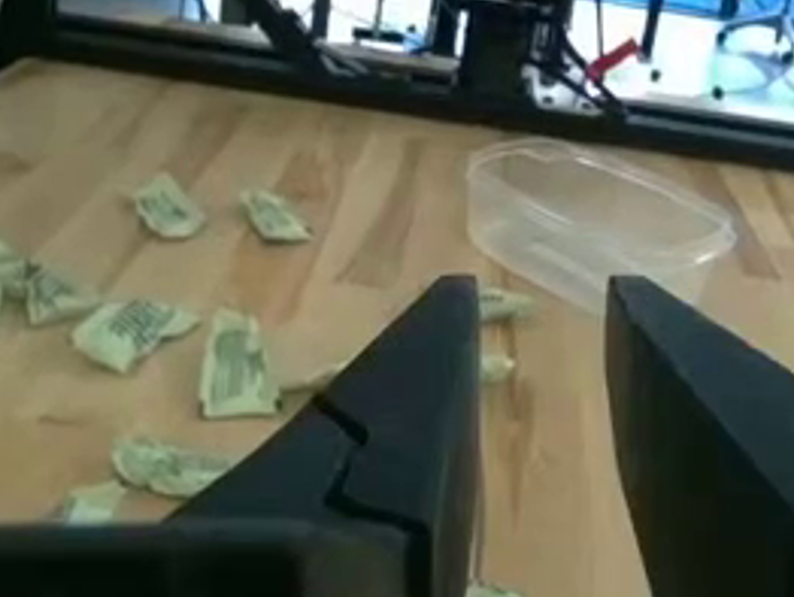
Please, the length of the small bin (cm)? Round it.

~14cm.

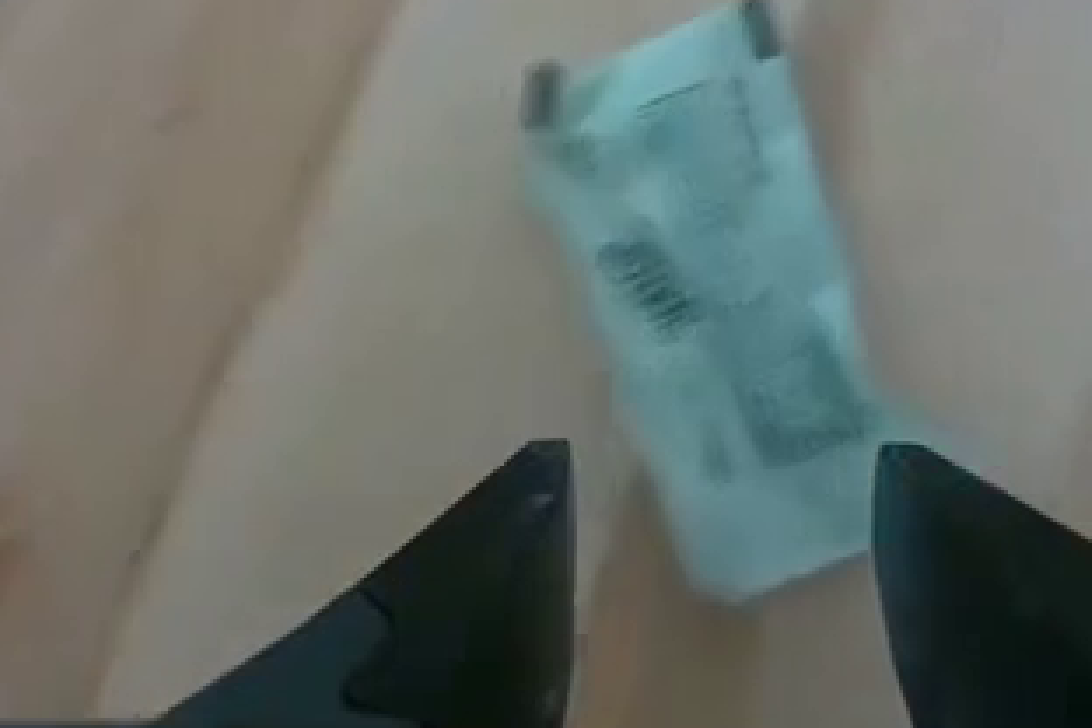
Please, the length of the green-and-white packet at (673, 173) (cm)? Round it.

~6cm.

